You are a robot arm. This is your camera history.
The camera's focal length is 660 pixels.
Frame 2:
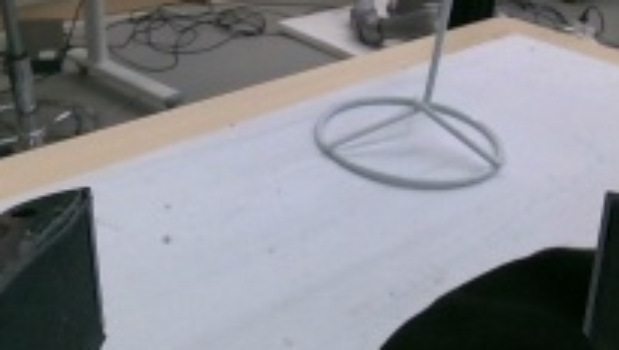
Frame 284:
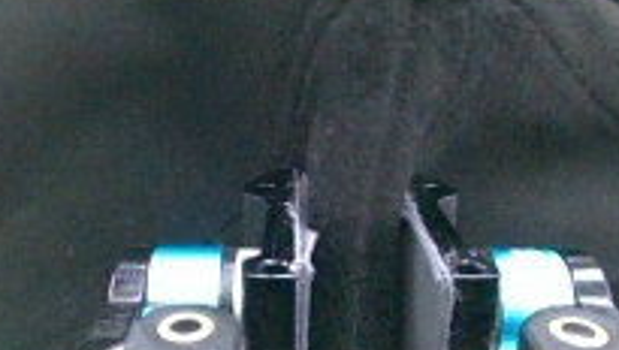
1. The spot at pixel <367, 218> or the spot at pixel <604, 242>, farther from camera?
The spot at pixel <604, 242>
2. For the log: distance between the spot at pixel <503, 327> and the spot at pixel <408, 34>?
4.4cm
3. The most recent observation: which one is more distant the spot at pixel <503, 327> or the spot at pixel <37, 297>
The spot at pixel <37, 297>
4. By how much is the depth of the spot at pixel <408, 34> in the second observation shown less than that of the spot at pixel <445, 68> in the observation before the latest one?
56.9cm
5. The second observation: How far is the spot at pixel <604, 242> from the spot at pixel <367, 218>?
5.7cm
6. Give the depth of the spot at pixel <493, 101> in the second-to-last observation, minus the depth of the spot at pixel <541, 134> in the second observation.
48.4cm
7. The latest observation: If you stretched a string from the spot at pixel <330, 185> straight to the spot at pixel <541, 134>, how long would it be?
4.2cm
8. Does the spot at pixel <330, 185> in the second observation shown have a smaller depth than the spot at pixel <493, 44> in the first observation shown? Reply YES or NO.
YES
